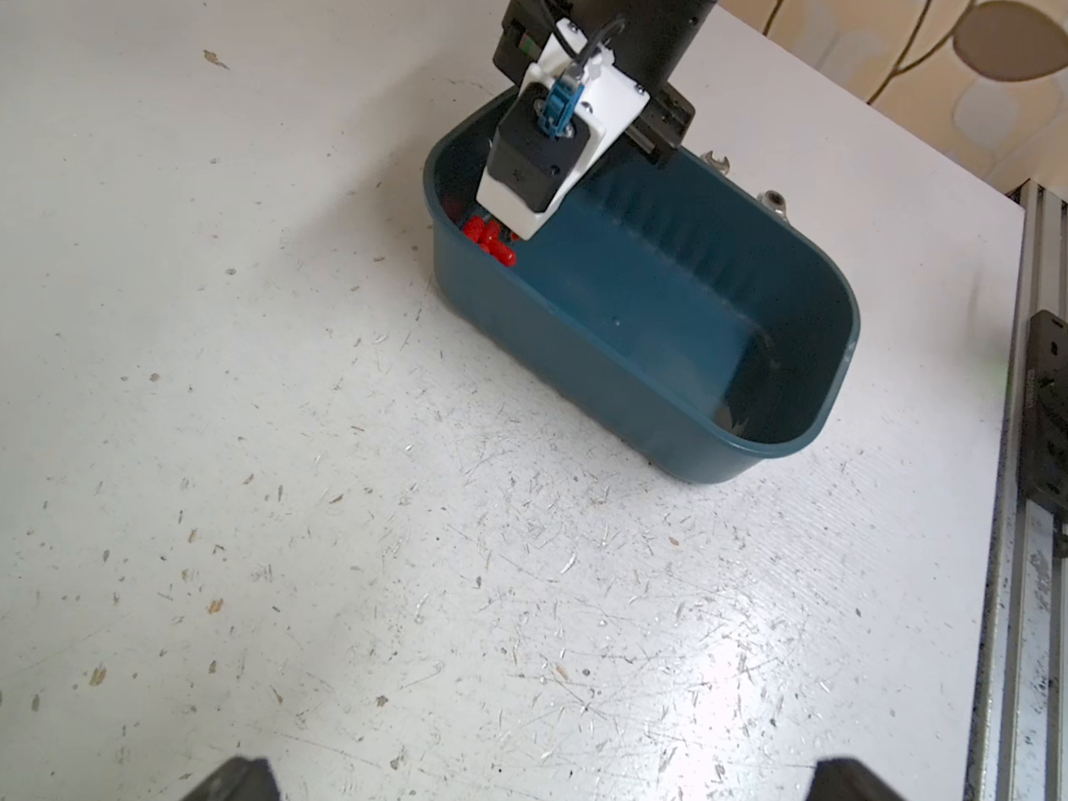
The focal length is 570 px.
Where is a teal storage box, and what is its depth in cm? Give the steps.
Location: (667, 301)
Opposite edges: (553, 386), (716, 172)
Size in the image = √((716 − 553)² + (386 − 172)²) = 269 px
Real size ≈ 16.7 cm
Distance = focal length × real size ÷ size in the image = 570 × 16.7 ÷ 269 = 35.4 cm
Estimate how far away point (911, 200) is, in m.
0.525
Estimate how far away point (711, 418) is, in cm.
35.3
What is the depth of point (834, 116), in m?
0.552
